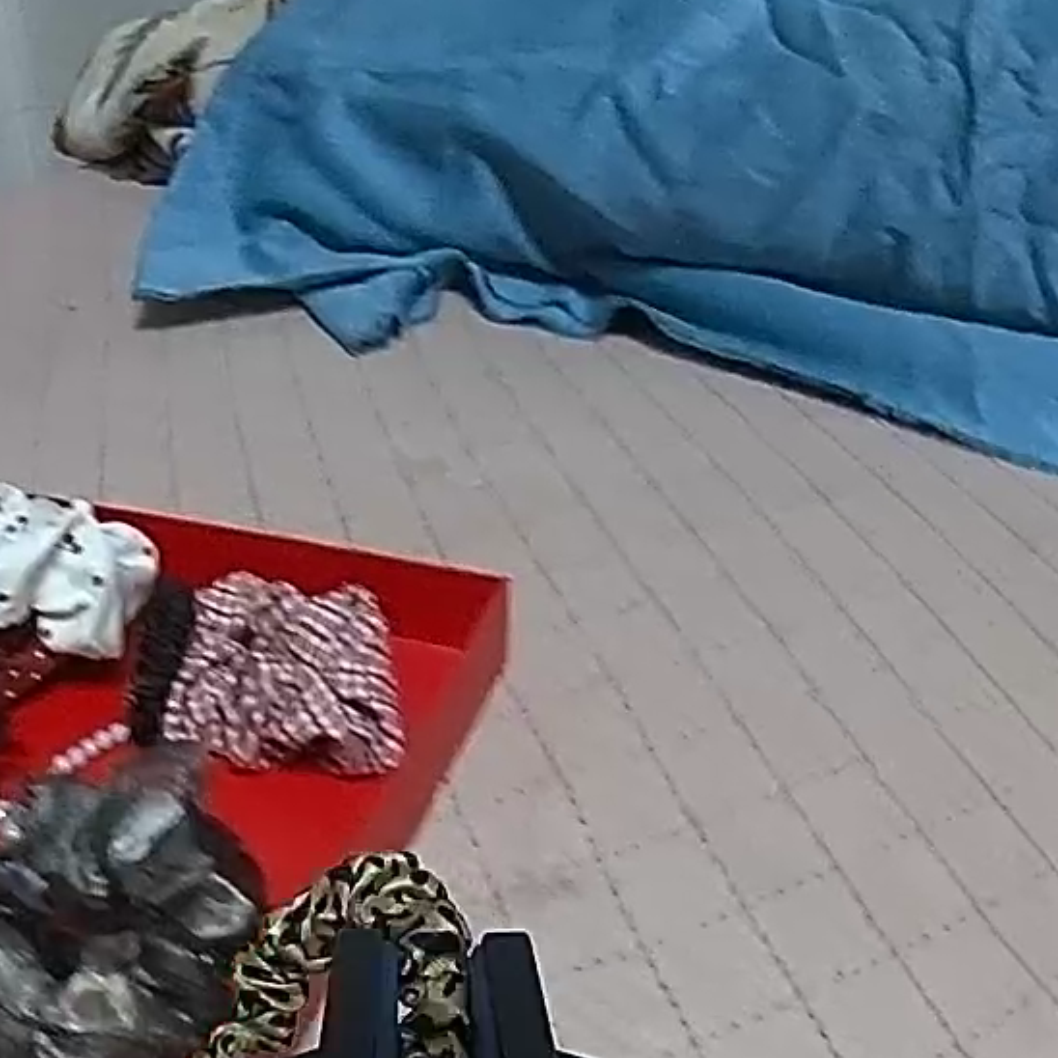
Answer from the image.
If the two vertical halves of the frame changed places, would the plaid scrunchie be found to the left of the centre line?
no
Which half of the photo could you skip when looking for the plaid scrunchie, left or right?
right
